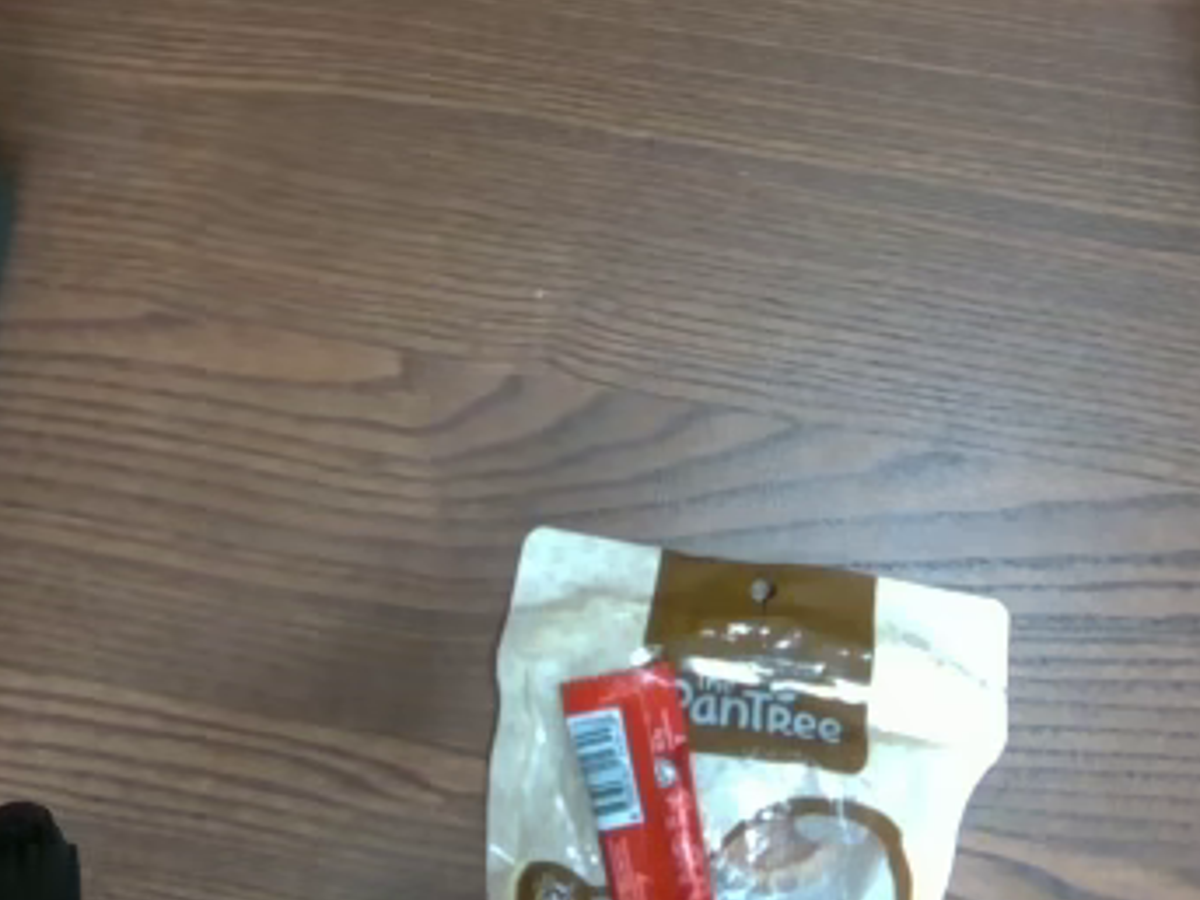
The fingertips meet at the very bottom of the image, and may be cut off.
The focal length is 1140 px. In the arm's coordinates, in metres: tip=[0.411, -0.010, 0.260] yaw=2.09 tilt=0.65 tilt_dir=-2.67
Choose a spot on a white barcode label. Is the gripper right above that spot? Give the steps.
White barcode label: pixel (600, 765)
Where the gripper would land: (623, 747)
Offset right in the picture ≈ -0.006 m
Offset up in the picture ≈ -0.005 m
Picture right, in the arm's axes = (cos(yaw), sin(yaw)) = (cos(2.09), sin(2.09)) = (-0.496, 0.868)
Picture up, in the arm's axes = (-sin(yaw), cos(yaw)) = (-0.868, -0.496)
Move = offset right × picture right + offset up × picture up = -0.006 × (-0.496, 0.868) + (-0.005) × (-0.868, -0.496) = (0.007, -0.003) m
New position = tip + move = (0.411, -0.010) + (0.007, -0.003) = (0.418, -0.013) m
Length of the move = √(0.007² + (-0.003)²) = 0.008 m
Lined up (within 0.02 m)? 0.008 < 0.02, so yes
